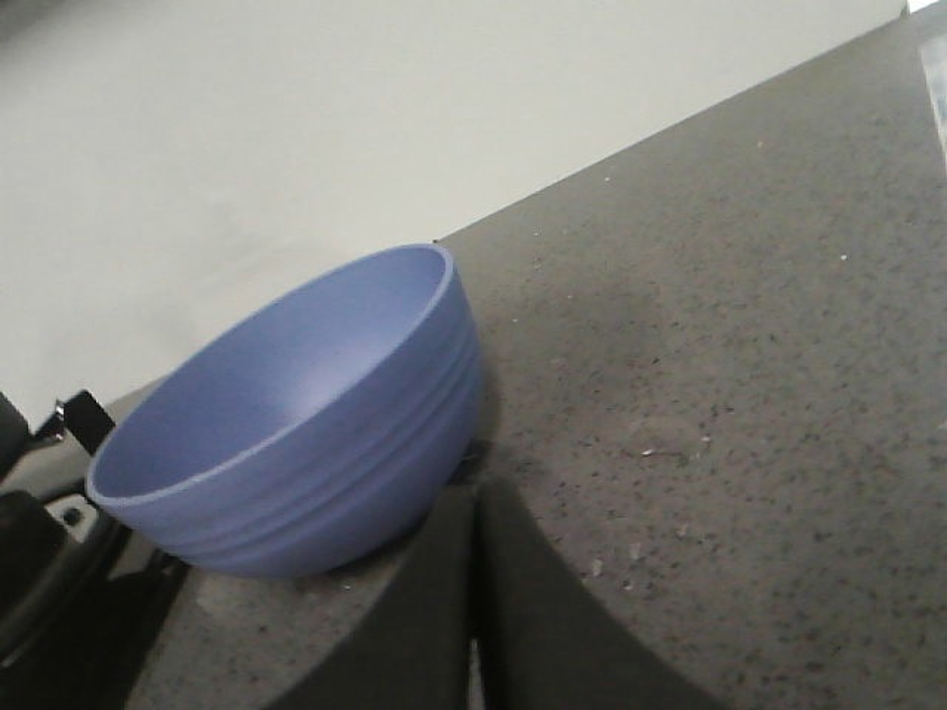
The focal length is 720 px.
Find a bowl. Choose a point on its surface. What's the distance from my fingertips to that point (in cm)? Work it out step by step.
Where the fingertips would meet: pixel (483, 536), depth ~ 11.7 cm
Bowl: pixel (298, 435), depth ~ 19.9 cm
Ahead = object depth - fingertip depth = 19.9 - 11.7 = 8.2 cm
Right of the fingertips ~ -5.0 cm
Down from the fingertips ~ -0.6 cm
Straight-line distance = sqrt(ahead**2 + right**2 + down**2) = sqrt(8.2**2 + (-5.0)**2 + (-0.6)**2) = 9.6 cm
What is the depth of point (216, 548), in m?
0.21
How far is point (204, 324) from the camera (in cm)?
61.7
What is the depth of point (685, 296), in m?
0.31
